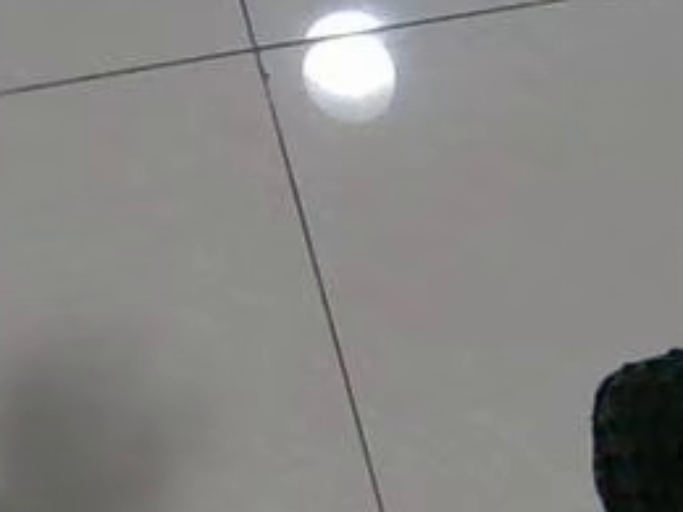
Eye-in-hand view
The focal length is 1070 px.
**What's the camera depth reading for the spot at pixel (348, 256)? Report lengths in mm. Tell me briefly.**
Along the camera's viewing axis, the spot at pixel (348, 256) is 690 mm out.

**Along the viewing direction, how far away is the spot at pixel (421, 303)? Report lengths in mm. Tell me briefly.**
The spot at pixel (421, 303) is at a depth of 698 mm.

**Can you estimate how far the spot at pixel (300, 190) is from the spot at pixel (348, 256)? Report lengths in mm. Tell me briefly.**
The distance from the spot at pixel (348, 256) to the spot at pixel (300, 190) is 52 mm.

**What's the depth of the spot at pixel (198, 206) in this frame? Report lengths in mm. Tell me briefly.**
The spot at pixel (198, 206) is at a depth of 665 mm.

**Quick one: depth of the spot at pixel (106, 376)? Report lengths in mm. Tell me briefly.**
Looking through the camera, the spot at pixel (106, 376) is about 624 mm away.

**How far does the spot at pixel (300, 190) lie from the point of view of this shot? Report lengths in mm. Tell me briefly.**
Measured from the camera, the spot at pixel (300, 190) is 688 mm away.

